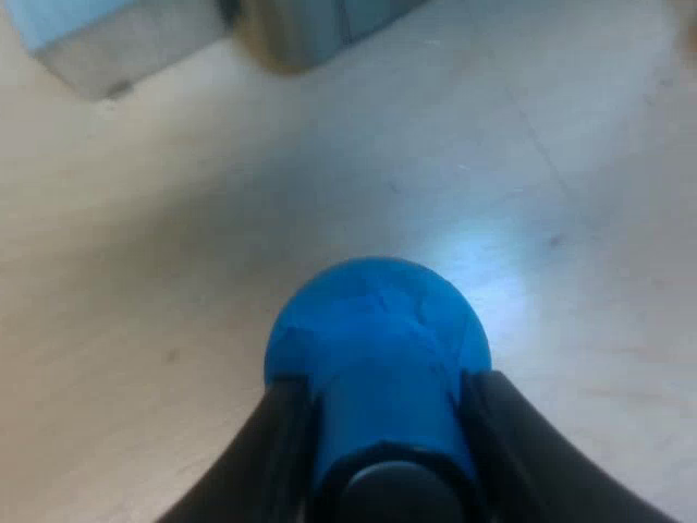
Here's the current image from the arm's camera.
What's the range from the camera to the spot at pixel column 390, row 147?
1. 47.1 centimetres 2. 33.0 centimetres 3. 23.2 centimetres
3
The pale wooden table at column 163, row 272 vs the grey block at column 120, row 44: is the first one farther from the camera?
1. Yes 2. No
1
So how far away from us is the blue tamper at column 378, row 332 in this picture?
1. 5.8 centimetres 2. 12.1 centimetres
2
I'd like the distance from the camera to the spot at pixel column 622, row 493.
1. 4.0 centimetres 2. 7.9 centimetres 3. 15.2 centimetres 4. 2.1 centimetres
2
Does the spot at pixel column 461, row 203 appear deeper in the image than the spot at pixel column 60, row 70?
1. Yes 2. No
1
